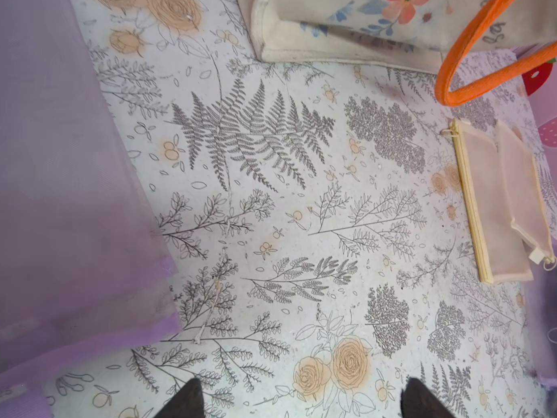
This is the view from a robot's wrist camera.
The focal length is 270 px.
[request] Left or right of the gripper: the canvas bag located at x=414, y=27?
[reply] right
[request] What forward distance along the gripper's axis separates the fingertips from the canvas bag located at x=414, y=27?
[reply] 0.248 m
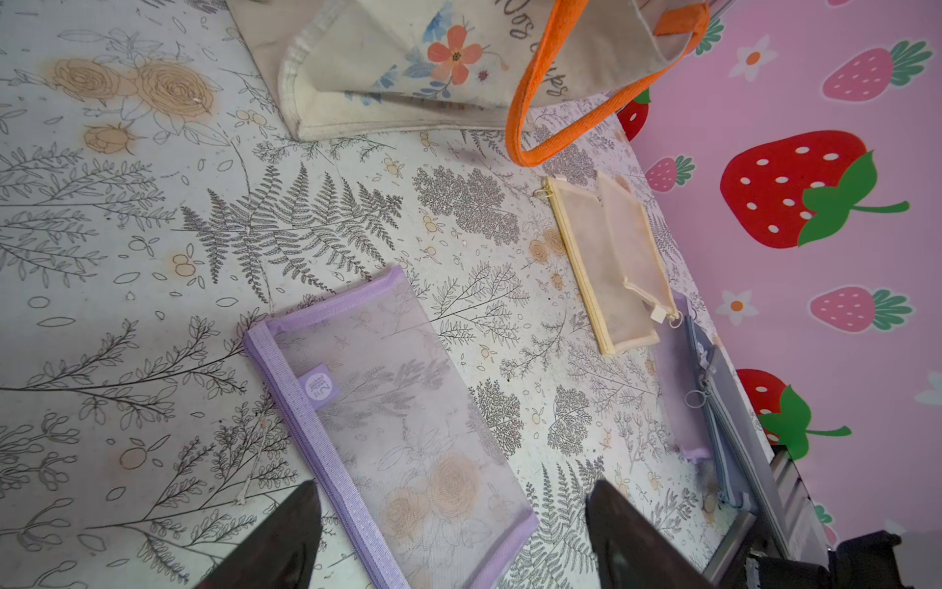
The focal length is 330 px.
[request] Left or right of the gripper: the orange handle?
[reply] right
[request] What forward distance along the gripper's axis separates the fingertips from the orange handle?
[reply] 0.270 m
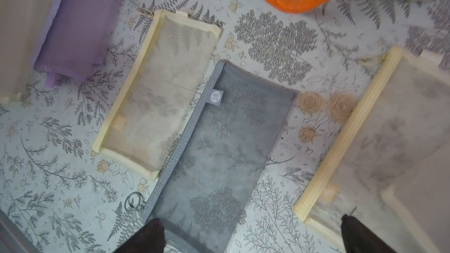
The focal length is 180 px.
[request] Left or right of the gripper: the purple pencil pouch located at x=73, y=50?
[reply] left
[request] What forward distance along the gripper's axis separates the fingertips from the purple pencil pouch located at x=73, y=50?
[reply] 0.252 m
